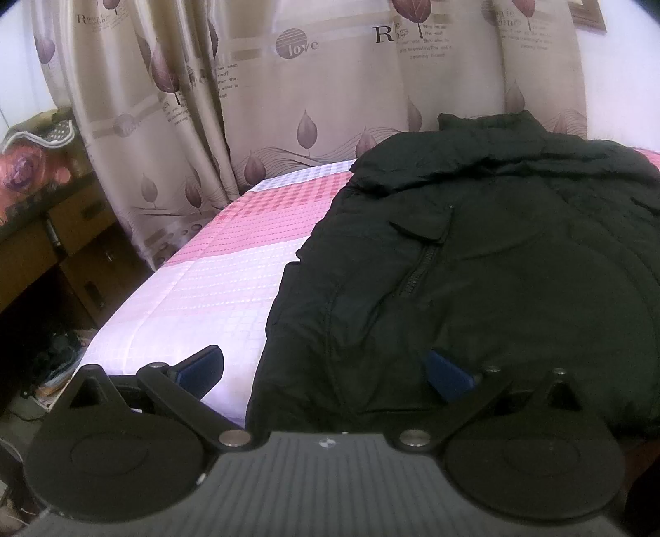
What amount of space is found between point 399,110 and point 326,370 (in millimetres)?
649

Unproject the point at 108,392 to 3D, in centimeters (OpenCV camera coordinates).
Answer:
(-6.3, 3.4, 6.8)

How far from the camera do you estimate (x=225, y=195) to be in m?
0.734

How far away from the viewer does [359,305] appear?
191 millimetres

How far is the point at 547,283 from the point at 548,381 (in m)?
0.117

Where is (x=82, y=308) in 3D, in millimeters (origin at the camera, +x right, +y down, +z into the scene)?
(-697, 94, 671)

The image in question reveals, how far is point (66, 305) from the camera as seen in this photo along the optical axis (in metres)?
0.676

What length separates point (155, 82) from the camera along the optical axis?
551 mm

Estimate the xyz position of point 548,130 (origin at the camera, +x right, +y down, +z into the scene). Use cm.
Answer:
(54.1, -35.3, 53.5)

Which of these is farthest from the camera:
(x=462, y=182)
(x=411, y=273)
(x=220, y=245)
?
(x=220, y=245)

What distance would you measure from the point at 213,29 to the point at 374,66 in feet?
1.229

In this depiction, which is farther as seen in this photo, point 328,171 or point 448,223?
point 328,171

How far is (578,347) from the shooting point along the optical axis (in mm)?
119

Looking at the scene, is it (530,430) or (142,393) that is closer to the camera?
(530,430)

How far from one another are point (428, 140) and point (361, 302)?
1.077 ft

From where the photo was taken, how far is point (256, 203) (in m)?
0.567

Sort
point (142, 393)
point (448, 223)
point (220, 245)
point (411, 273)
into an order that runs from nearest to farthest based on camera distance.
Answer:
point (142, 393) < point (411, 273) < point (448, 223) < point (220, 245)

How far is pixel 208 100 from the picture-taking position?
59.9 cm

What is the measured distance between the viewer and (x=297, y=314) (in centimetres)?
19.0

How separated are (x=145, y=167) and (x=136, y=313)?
70.4cm

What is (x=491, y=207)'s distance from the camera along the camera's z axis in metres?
0.269

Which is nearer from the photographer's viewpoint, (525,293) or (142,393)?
(142,393)

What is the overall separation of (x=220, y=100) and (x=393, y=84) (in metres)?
0.394
